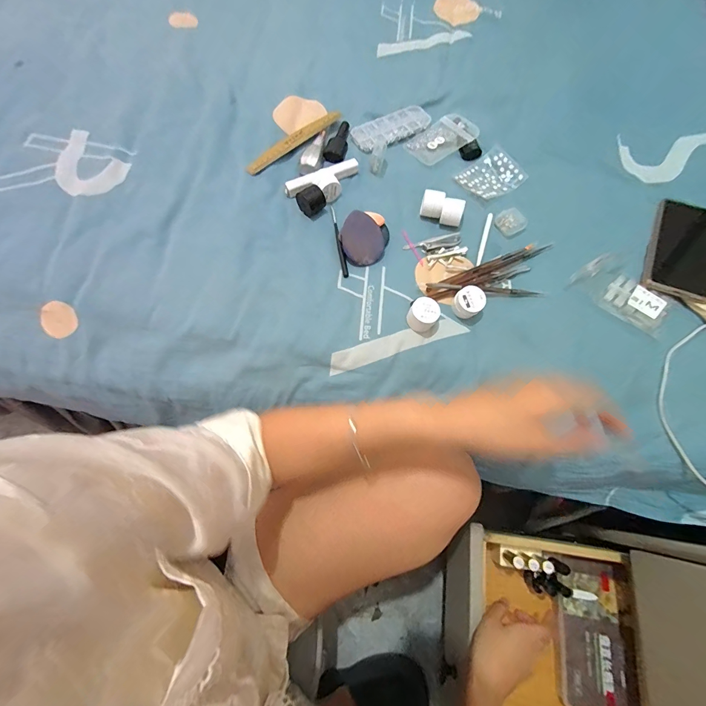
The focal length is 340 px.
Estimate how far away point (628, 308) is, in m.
0.420
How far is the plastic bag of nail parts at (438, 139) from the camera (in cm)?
53.2
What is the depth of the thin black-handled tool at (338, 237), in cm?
46.2
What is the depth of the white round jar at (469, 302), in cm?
42.2
